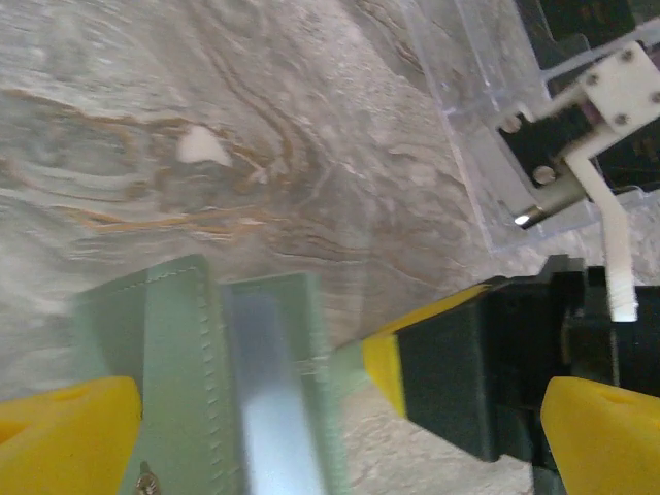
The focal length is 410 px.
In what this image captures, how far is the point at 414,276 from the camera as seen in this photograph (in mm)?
226

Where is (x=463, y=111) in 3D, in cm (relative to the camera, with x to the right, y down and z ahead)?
(9.1, -9.7, 28.5)

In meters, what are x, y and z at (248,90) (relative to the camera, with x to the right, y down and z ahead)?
(-0.041, -0.075, 0.191)

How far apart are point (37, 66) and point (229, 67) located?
0.247 ft

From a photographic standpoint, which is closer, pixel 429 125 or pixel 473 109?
pixel 429 125

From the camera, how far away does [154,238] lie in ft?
0.51

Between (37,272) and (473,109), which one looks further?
(473,109)

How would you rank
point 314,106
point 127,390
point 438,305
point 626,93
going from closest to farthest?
point 127,390 → point 626,93 → point 438,305 → point 314,106

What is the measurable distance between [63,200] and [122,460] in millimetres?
96

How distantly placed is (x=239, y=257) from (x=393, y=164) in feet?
0.36

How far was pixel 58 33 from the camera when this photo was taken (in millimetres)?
151

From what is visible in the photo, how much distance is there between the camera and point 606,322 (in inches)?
4.00

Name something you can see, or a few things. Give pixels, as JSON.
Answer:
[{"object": "card holder", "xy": [174, 382]}, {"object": "clear plastic bracket", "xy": [485, 124]}]

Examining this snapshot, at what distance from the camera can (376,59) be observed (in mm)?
246

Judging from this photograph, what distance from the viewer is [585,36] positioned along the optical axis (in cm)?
25.6

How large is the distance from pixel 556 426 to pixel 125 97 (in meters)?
0.18

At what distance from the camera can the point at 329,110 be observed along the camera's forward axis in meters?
0.22

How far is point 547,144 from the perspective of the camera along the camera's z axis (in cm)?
12.3
